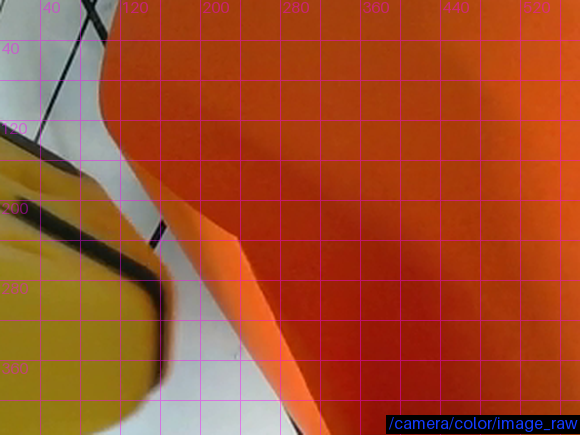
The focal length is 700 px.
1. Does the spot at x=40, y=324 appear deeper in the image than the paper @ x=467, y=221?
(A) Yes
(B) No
(B) No
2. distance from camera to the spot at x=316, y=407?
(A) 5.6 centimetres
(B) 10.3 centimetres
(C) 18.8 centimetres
(B) 10.3 centimetres
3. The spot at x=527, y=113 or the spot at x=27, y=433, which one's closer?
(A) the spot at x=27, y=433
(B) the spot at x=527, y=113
(A) the spot at x=27, y=433
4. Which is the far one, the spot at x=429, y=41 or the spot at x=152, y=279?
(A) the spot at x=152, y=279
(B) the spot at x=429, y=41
(B) the spot at x=429, y=41
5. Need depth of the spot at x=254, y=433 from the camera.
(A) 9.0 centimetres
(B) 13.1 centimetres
(B) 13.1 centimetres
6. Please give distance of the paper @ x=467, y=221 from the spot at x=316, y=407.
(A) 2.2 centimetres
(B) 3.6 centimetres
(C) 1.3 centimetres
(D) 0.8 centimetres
(B) 3.6 centimetres
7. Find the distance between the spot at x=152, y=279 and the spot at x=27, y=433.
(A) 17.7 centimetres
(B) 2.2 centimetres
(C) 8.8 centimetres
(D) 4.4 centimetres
(B) 2.2 centimetres
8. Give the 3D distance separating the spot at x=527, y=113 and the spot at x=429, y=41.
2.3 centimetres
